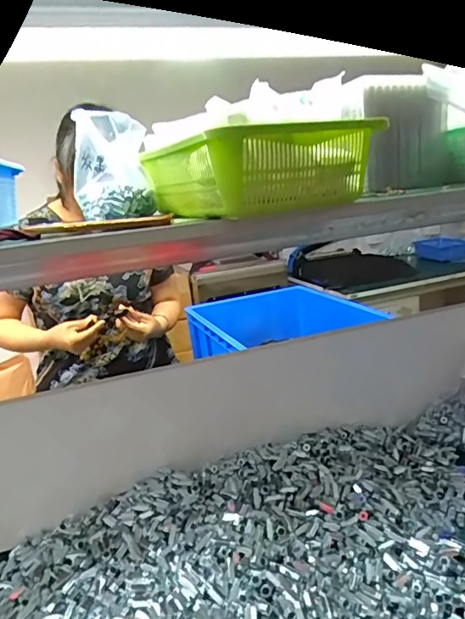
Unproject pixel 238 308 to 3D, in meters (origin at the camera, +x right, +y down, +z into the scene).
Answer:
(0.017, -0.004, 1.475)

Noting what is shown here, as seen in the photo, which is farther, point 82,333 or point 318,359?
point 82,333

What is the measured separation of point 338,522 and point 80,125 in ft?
2.028

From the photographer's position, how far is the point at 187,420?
0.824m

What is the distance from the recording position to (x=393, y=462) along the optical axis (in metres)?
0.794

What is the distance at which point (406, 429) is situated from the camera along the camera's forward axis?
2.885 ft

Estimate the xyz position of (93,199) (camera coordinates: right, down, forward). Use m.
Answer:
(-0.184, -0.146, 0.649)

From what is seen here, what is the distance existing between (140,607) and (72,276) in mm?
363

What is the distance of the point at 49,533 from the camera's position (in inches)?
27.43

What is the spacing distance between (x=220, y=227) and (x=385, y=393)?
2.010 feet

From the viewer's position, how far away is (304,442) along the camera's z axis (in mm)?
775

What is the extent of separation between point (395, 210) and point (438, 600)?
466mm

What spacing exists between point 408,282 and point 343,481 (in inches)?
74.94

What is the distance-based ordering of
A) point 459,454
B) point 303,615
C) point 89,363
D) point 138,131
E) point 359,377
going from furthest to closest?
1. point 89,363
2. point 359,377
3. point 459,454
4. point 138,131
5. point 303,615

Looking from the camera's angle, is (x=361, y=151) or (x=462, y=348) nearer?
(x=361, y=151)

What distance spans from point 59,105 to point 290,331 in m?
0.896

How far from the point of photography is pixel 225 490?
66.1 centimetres

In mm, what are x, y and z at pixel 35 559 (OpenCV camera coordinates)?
(-264, 335, 655)

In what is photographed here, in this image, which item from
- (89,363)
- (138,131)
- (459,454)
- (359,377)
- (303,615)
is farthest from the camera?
(89,363)

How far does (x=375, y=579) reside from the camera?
22.44 inches

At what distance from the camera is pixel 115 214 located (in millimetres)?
637

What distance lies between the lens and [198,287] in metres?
2.487

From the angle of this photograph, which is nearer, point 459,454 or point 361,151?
point 361,151
